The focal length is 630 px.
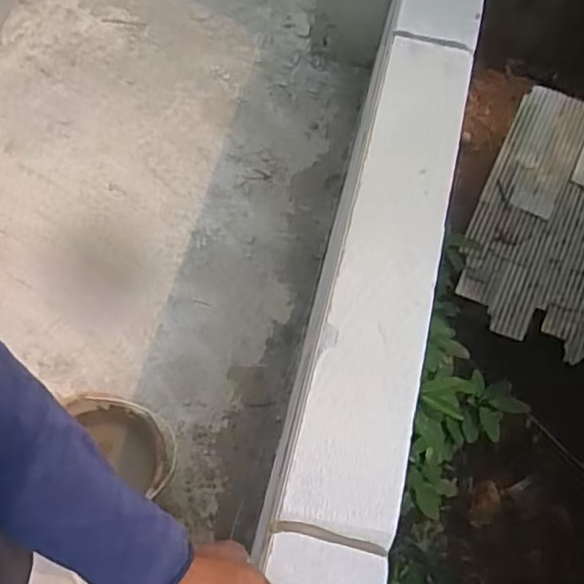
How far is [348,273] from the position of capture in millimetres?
648

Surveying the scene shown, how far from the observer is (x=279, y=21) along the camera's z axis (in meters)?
2.29

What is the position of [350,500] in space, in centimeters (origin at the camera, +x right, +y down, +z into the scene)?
(5.0, 18.1, 53.6)

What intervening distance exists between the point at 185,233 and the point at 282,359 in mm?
447

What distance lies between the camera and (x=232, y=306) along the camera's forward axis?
63.51 inches

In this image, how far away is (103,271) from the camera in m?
1.64

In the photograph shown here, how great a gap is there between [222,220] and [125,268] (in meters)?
0.29

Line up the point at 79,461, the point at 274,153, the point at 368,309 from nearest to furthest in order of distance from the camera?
the point at 79,461
the point at 368,309
the point at 274,153

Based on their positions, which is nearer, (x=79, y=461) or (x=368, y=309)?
(x=79, y=461)

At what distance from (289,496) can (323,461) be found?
0.144 ft

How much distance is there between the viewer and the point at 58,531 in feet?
1.23

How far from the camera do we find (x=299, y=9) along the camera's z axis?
2234 millimetres

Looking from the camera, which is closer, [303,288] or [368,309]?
[368,309]

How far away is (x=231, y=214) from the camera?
175.9cm

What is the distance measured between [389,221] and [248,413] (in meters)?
0.88

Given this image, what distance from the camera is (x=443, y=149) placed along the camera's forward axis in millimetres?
731

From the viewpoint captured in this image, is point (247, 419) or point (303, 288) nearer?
point (247, 419)

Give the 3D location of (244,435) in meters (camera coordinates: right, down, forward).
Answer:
(-0.108, 0.331, 1.422)

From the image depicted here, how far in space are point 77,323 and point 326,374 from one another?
111.9cm

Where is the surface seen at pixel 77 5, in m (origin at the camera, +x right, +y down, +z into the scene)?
(-0.706, -0.930, 2.128)

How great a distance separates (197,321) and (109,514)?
1196 millimetres

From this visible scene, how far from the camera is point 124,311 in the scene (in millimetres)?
1583

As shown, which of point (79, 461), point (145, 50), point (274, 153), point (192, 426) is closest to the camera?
point (79, 461)
